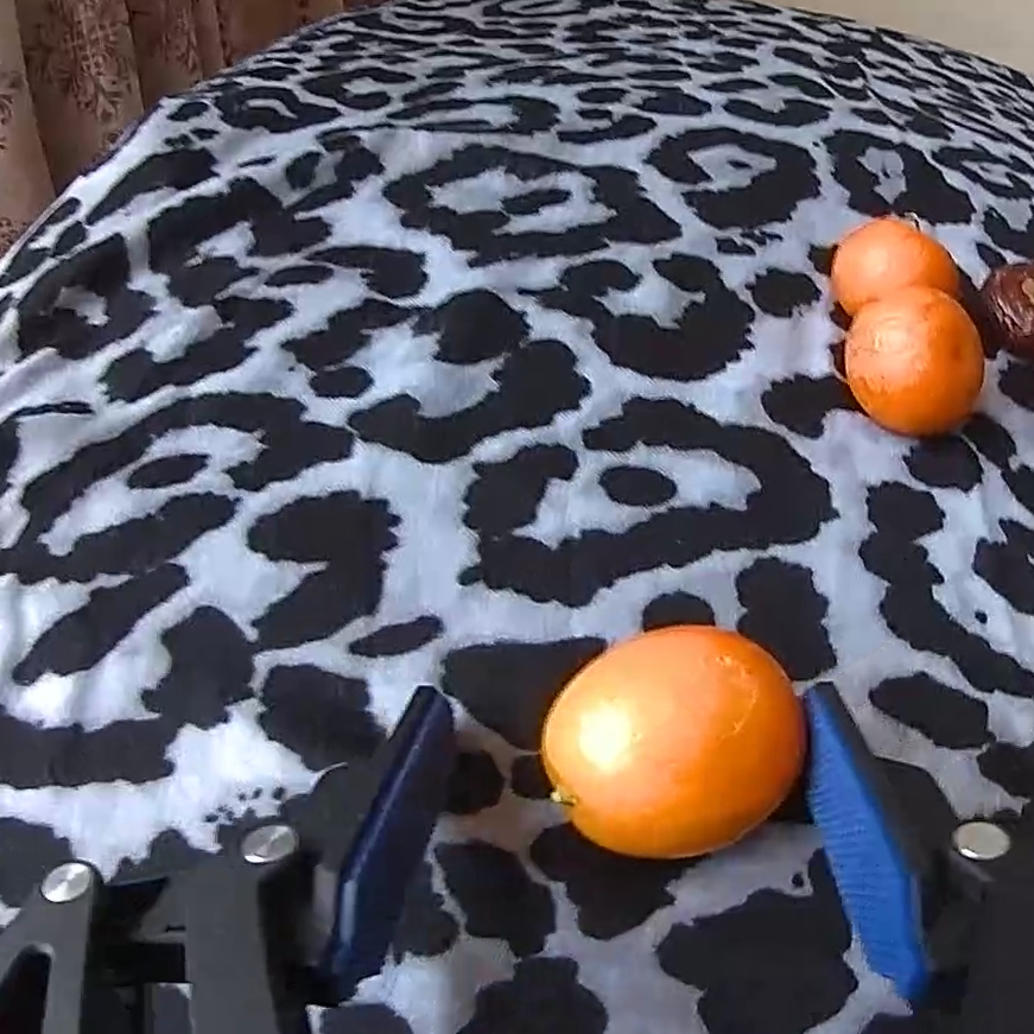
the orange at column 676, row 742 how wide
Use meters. The orange at column 676, row 742: about 0.039 m.
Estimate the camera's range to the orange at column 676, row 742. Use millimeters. Estimated at 100 mm.
